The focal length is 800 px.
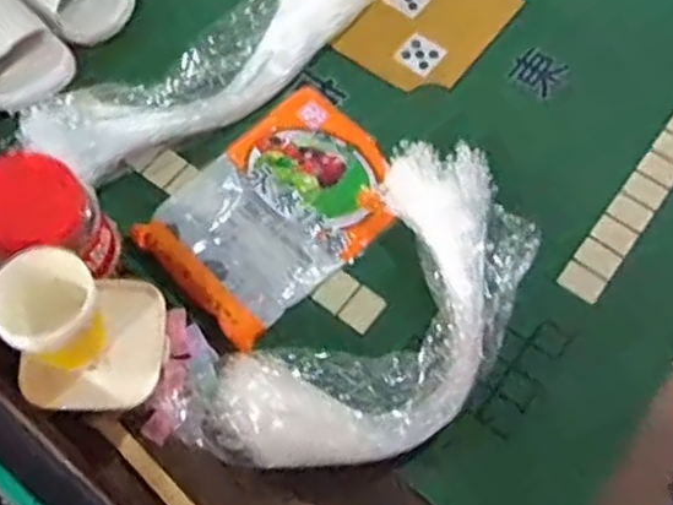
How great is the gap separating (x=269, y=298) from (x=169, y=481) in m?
0.177

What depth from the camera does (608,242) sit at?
0.758 m

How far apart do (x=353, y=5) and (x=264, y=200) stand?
0.255 meters

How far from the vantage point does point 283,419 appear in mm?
636

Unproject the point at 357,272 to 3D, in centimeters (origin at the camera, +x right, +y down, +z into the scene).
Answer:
(2.0, 1.8, 75.1)

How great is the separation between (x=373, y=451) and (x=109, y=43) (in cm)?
51.8

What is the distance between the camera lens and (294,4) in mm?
852

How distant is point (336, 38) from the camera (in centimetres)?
85.8

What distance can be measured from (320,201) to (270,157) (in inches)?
2.78

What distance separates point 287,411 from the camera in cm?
64.1

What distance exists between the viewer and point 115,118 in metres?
0.769

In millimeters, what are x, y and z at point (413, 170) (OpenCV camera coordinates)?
(71, -76, 735)

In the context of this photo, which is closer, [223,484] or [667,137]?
[223,484]

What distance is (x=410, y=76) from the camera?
84.7 cm

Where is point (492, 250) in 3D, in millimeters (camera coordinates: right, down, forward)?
(136, -2, 697)

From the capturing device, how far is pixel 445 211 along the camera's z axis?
0.723m

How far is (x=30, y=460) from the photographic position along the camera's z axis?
1.907ft

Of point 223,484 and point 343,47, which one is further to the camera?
point 343,47

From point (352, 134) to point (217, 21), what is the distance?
20.6cm

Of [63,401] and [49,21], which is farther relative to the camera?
[49,21]

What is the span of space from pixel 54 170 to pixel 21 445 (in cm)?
22.2
